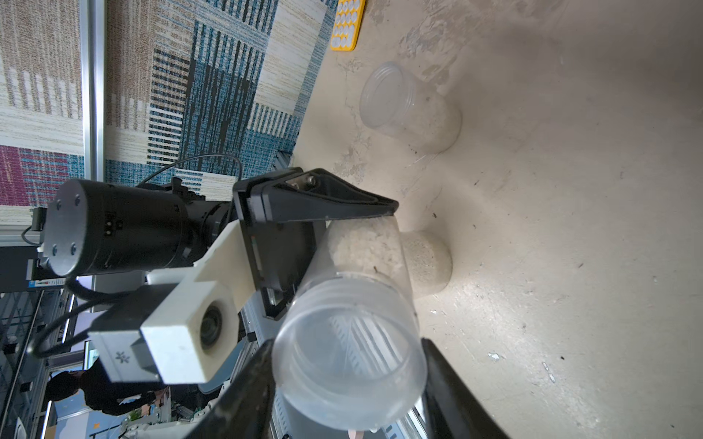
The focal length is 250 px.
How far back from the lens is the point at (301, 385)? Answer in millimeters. 88
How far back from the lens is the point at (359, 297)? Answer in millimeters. 85
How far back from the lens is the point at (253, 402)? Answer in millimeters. 72
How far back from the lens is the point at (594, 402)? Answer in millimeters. 219
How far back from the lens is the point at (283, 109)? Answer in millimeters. 684
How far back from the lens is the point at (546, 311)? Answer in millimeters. 246
